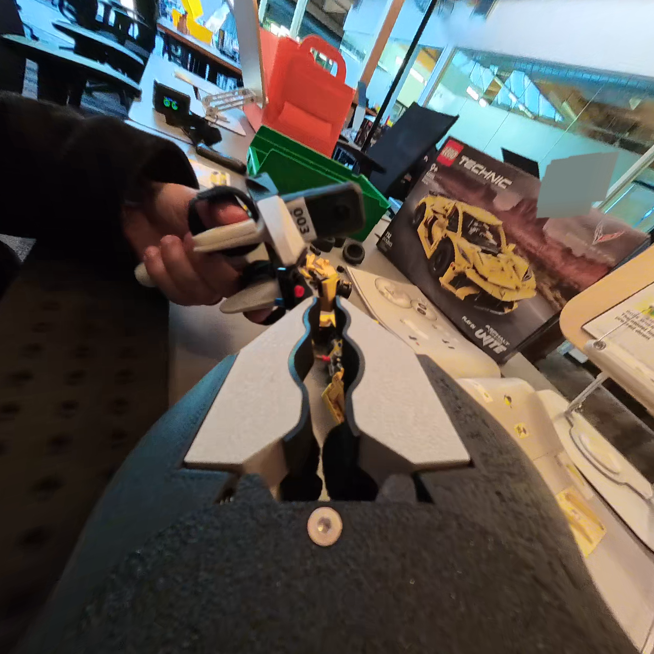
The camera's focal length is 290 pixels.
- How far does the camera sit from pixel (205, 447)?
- about 0.067 metres
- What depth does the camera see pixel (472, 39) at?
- about 4.437 metres
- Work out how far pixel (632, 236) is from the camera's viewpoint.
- about 0.388 metres
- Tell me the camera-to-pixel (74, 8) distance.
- about 2.226 metres
